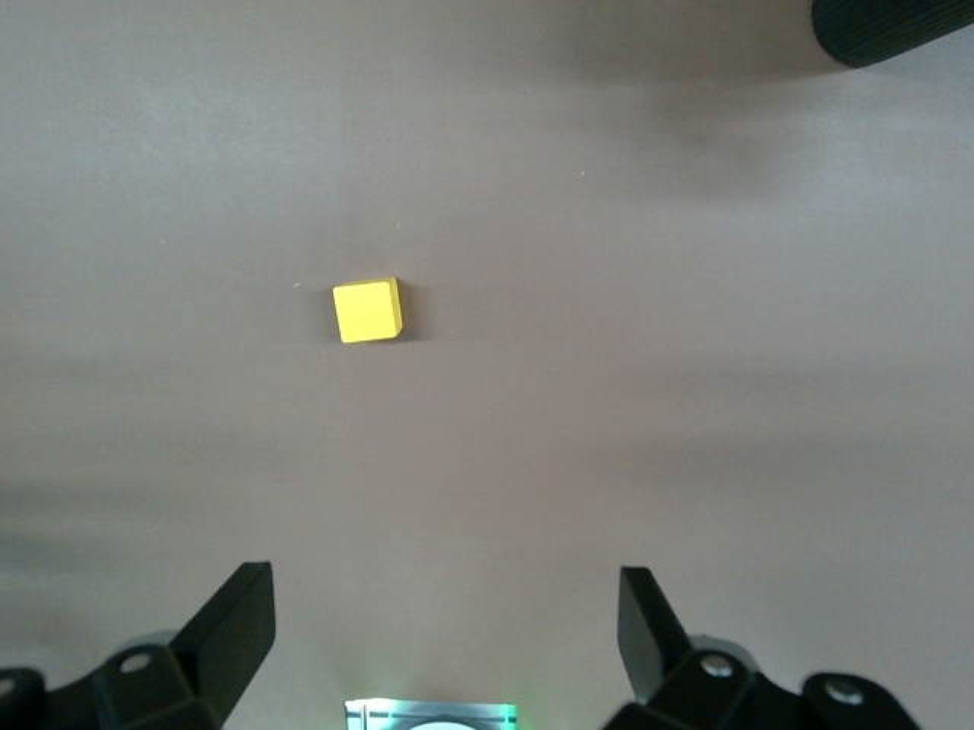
Shift needed to aim at the yellow block, excluding any forward motion? Spell it out.
Nine centimetres left and seven centimetres up
How far ahead of your fingertips is the yellow block, counting only the way the gripper faces? Spell it out.
Thirty-six centimetres
